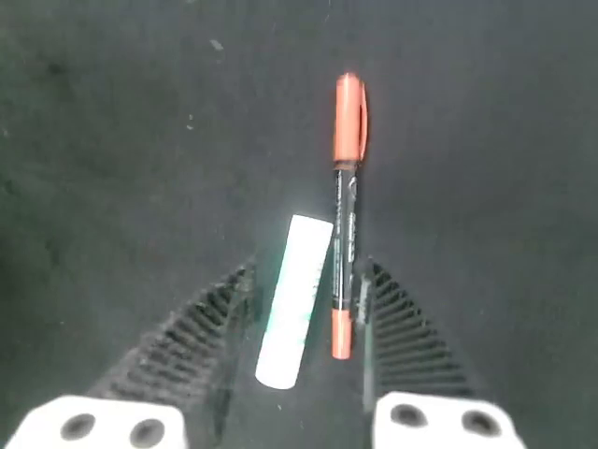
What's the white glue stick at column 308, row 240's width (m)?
0.020
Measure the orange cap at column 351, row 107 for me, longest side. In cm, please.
4.3
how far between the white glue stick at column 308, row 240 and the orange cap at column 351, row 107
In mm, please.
71
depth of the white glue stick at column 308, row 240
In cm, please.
20.5
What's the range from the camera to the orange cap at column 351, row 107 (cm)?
21.4
